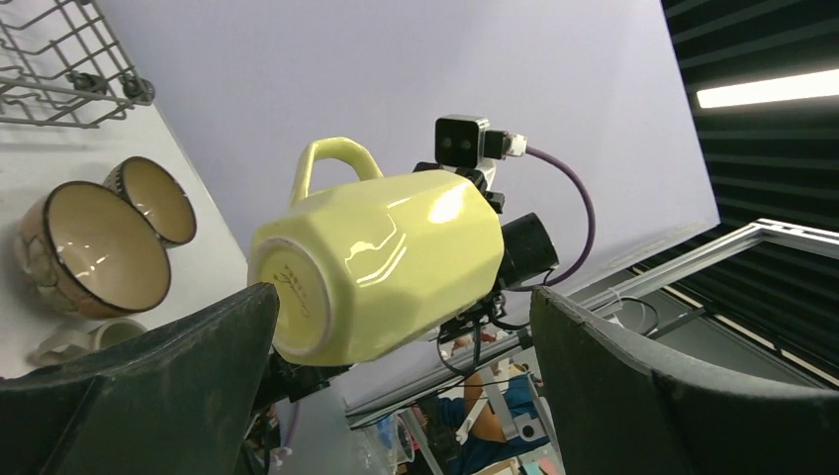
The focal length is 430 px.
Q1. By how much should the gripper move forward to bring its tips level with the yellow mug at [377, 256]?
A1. 0.5in.

